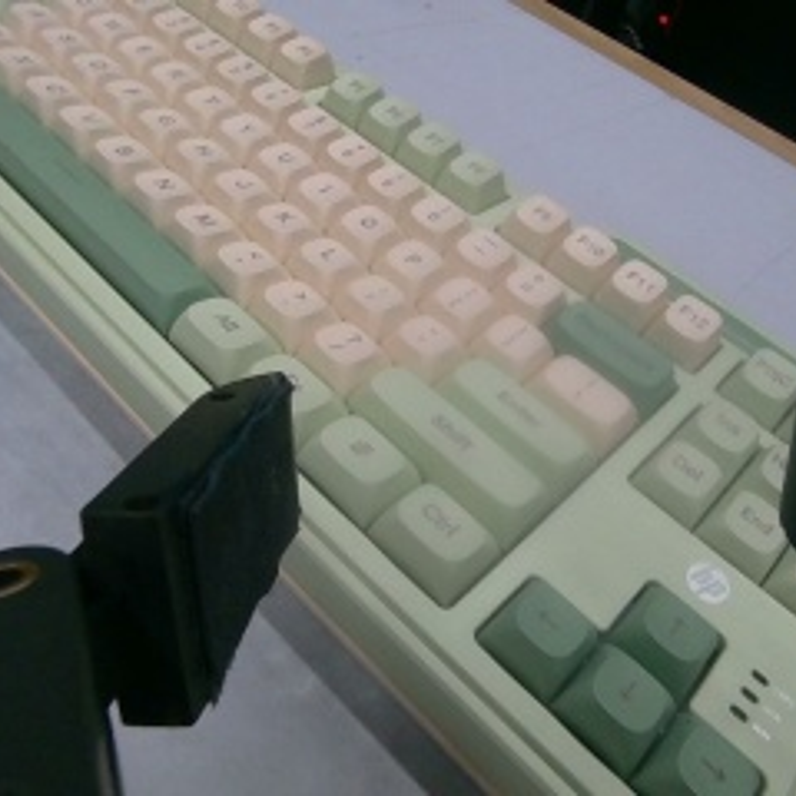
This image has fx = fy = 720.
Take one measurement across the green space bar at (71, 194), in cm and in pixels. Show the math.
Physical size: about 1.8 cm
Edges: (47, 219), (94, 172)
Size in pixels = sqrt((94 - 47)^2 + (219 - 172)^2) = 66 px
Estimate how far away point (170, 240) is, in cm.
19.1
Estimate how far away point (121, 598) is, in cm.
6.6
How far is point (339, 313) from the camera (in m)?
0.19
